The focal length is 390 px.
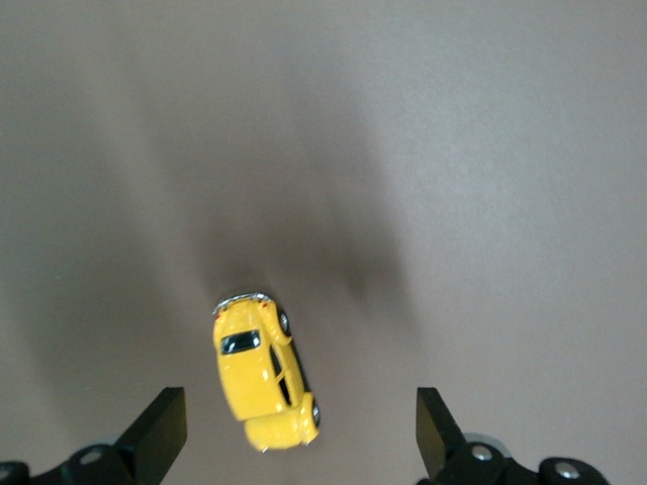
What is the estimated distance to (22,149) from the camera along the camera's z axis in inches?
10.16

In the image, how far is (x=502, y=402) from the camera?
0.26m

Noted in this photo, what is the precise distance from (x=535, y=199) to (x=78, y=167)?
0.29 meters

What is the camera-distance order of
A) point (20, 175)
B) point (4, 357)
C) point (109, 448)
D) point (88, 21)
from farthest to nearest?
point (4, 357) > point (20, 175) > point (88, 21) > point (109, 448)

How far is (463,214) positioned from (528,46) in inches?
3.83

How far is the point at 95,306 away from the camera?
0.28 metres

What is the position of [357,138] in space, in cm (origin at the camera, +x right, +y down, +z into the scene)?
(1.8, -6.4, 23.3)

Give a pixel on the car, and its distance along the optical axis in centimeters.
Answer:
(264, 374), 23.3 centimeters

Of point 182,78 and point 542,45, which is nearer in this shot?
point 542,45

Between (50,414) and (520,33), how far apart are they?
41.1 centimetres

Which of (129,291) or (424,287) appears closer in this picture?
(424,287)

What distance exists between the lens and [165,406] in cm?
13.2

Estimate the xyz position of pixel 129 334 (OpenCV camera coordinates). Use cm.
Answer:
(-14.0, 6.3, 27.7)

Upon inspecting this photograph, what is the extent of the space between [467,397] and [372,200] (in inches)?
5.69

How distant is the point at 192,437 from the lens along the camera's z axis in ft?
0.94

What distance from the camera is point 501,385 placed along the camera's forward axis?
0.25 meters

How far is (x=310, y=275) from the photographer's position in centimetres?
25.3

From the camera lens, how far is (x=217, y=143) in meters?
0.24
